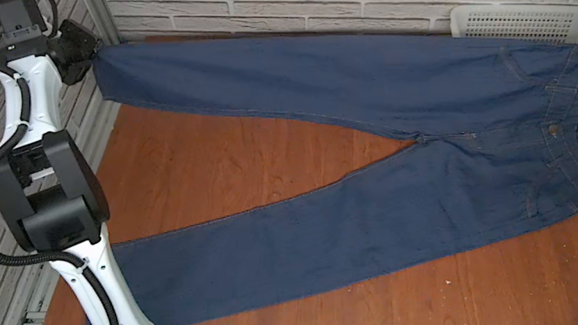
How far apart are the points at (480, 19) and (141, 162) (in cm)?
82.9
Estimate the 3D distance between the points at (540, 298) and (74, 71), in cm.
90.1
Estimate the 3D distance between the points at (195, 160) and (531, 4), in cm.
84.4
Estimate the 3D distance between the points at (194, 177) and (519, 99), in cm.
67.3
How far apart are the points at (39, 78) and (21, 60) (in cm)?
5.4
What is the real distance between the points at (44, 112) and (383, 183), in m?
0.612
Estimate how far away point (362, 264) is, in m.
0.896
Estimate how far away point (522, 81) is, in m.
1.003
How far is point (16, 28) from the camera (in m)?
0.739
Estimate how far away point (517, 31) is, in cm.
123.1
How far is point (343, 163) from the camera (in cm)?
103.0
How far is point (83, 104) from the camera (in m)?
1.125
